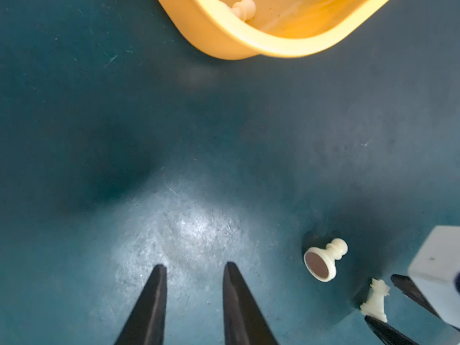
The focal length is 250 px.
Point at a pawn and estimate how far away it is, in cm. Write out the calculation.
Position in the image: (318, 258)
Edges: (314, 276), (331, 241)
Apparent size = sqrt((331 - 314)^2 + (276 - 241)^2) = 39 px
Physical size ≈ 2.7 cm
Distance from the camera = focal length * physical size / apparent size = 250 * 2.7 / 39 = 17.3 cm
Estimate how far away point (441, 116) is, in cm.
20.6
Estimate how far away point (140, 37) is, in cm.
14.0
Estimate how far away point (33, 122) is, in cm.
12.9
